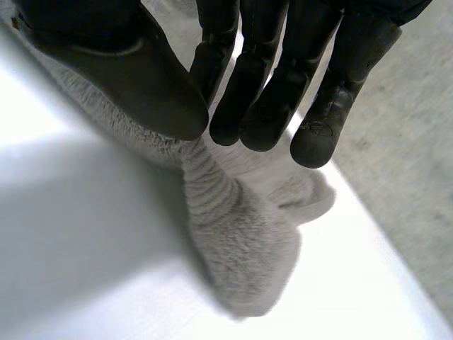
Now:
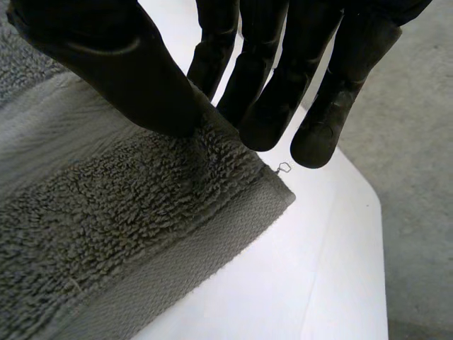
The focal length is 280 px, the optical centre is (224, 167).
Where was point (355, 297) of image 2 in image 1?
out of view
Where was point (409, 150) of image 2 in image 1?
out of view
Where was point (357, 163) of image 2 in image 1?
[437, 301]
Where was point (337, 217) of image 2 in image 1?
out of view
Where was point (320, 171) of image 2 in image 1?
[416, 319]
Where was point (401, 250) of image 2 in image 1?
out of view
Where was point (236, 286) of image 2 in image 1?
out of view
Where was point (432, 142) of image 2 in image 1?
out of view
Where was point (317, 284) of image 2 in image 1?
out of view
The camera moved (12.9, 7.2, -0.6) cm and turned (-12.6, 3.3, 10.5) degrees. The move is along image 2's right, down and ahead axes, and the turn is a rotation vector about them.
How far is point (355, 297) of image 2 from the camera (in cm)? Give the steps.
Match in image 1: out of view, so can't triangulate
Estimated depth ≈ 33.4 cm
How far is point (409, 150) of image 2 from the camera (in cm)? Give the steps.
Match in image 1: out of view, so can't triangulate
Estimated depth ≈ 57.6 cm
